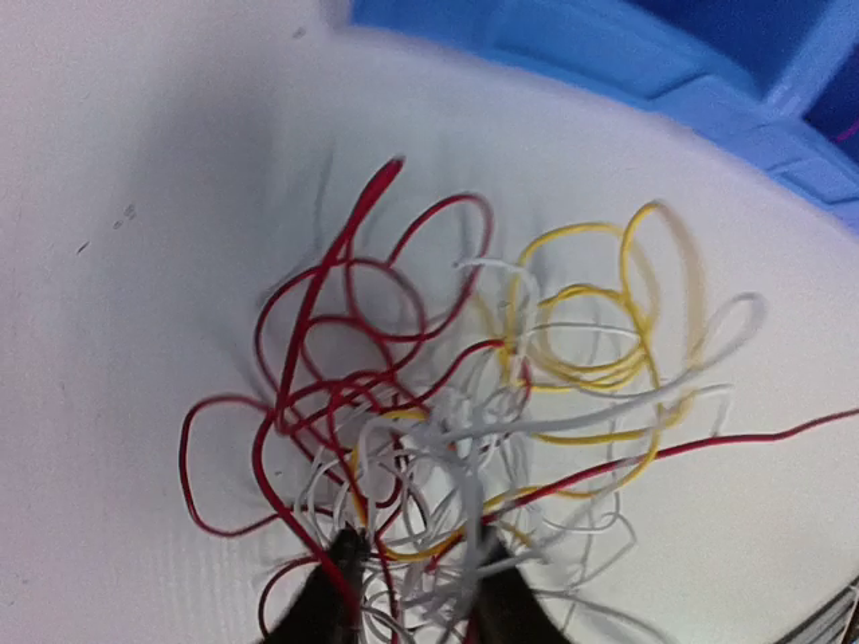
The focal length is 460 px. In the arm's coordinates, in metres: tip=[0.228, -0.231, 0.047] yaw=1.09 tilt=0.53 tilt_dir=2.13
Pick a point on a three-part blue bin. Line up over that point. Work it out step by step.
Three-part blue bin: at (759, 74)
Spot straight below the gripper: (378, 491)
Gap right in the picture ≈ 0.122 m
Gap up in the picture ≈ 0.139 m
Picture right, in the arm's axes = (cos(yaw), sin(yaw)) = (cos(1.09), sin(1.09)) = (0.462, 0.887)
Picture up, in the arm's axes = (-sin(yaw), cos(yaw)) = (-0.887, 0.462)
Move = gap right × picture right + gap up × picture up = 0.122 × (0.462, 0.887) + 0.139 × (-0.887, 0.462) = (-0.067, 0.172) m
New position = tip + move = (0.228, -0.231) + (-0.067, 0.172) = (0.161, -0.059) m
Length of the move = √((-0.067)² + 0.172²) = 0.185 m
Already lined up (within 0.02 m)? 0.185 ≥ 0.02, so no
